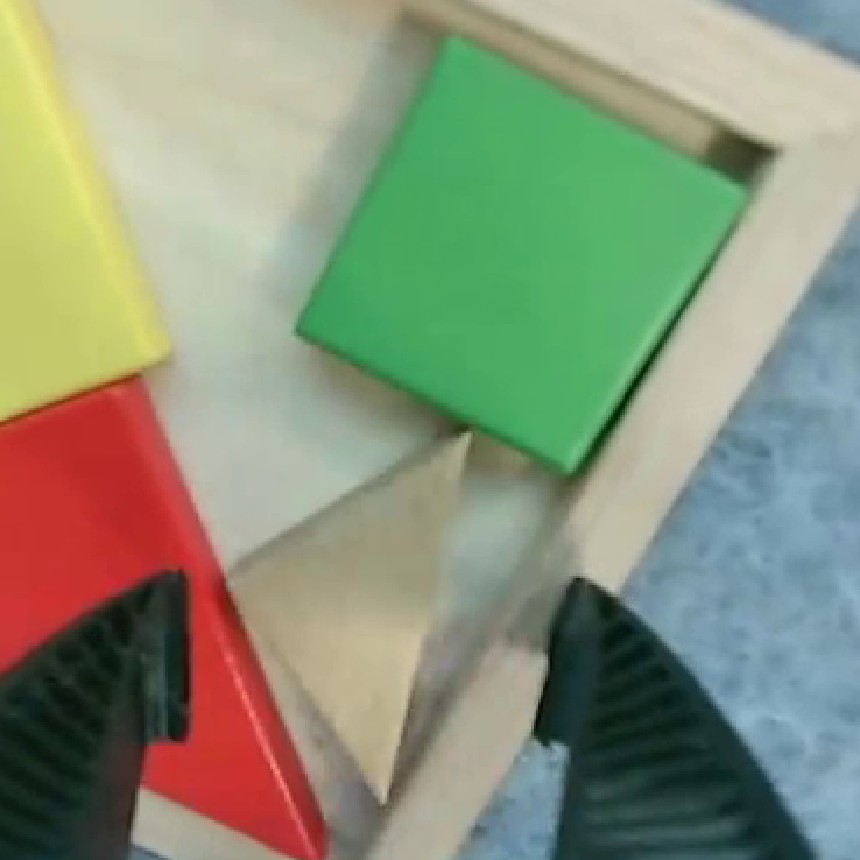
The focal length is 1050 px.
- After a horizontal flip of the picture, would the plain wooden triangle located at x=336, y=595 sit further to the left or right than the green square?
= right
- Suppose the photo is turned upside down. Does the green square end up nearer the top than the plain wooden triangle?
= no
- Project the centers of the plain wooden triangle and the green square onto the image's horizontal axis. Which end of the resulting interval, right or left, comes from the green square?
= right
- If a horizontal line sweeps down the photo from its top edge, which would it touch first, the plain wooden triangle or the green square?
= the green square
